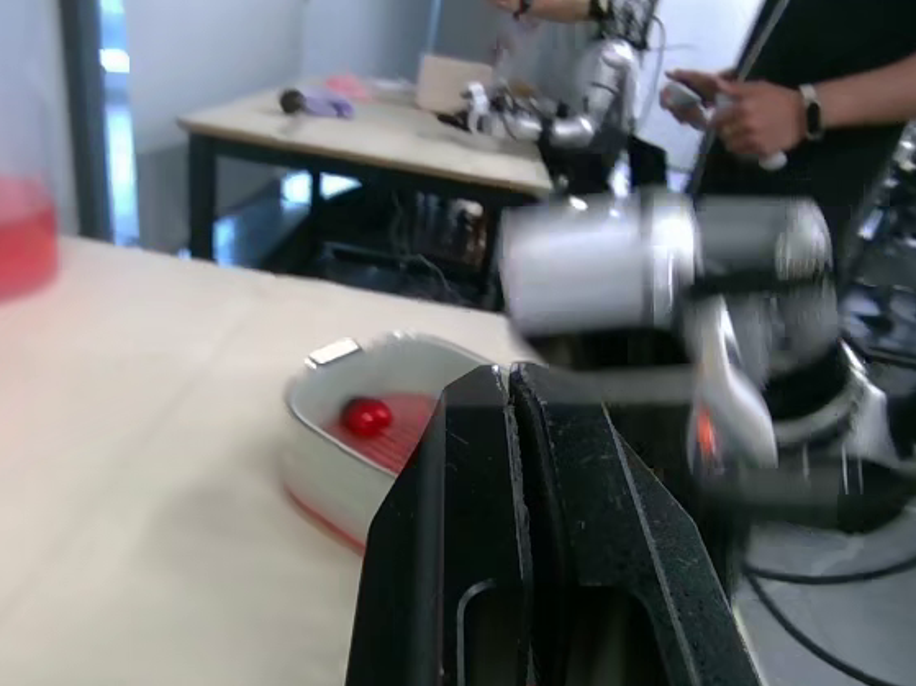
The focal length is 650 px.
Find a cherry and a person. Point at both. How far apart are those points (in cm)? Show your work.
Cherry: at (362, 418), depth ≈ 42.2 cm
Person: at (839, 76), depth ≈ 90.8 cm
Offset across the image ≈ 75.0 cm
Depth offset = 90.8 - 42.2 = 48.6 cm
Total distance = sqrt(offset across the image^2 + depth offset^2) = sqrt(75.0^2 + 48.6^2) = 89.4 cm
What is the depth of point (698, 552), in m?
0.06
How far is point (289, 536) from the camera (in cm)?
37.3
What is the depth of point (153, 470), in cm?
40.5
